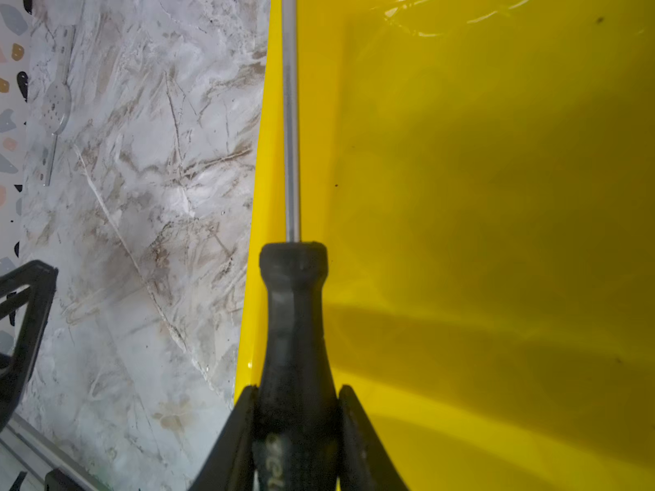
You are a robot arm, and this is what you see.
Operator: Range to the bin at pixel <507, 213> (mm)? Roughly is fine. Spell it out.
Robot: one hundred forty-nine millimetres
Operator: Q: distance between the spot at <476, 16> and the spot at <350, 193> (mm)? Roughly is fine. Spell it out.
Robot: one hundred seven millimetres
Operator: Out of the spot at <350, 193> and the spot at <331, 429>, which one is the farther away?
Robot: the spot at <350, 193>
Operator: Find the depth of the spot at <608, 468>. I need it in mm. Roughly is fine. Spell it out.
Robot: one hundred thirty-four millimetres
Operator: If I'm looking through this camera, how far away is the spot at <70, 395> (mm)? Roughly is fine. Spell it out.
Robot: three hundred eight millimetres
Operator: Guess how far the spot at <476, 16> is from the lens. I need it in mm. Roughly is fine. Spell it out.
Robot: one hundred fifty-five millimetres
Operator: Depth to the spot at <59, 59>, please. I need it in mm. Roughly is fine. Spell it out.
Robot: three hundred thirty-five millimetres
